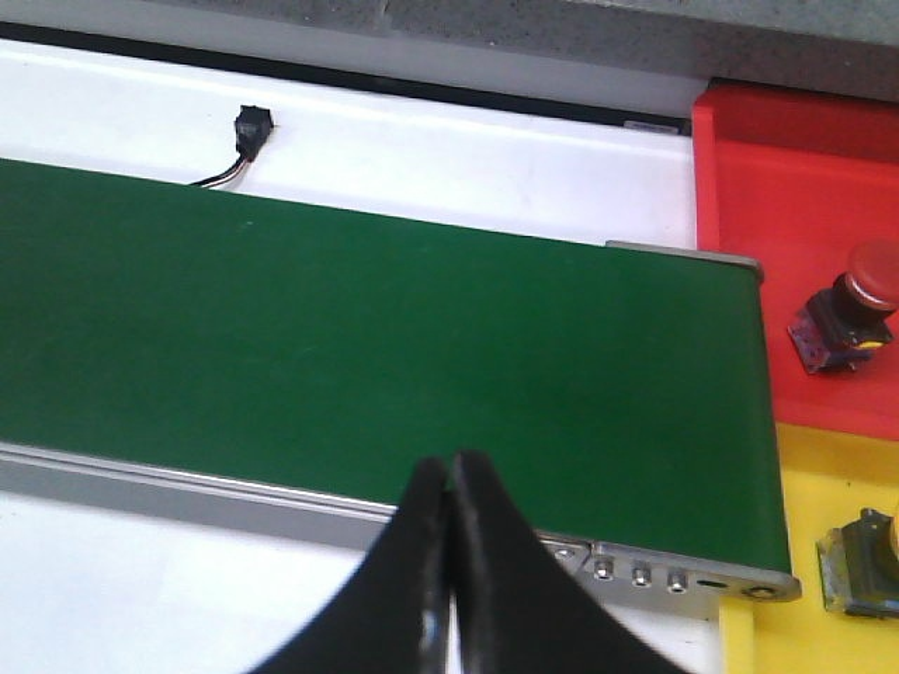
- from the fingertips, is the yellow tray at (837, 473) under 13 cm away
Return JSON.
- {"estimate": false}
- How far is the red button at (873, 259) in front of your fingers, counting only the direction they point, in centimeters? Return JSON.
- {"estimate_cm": 23.2}
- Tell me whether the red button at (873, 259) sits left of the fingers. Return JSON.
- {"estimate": false}
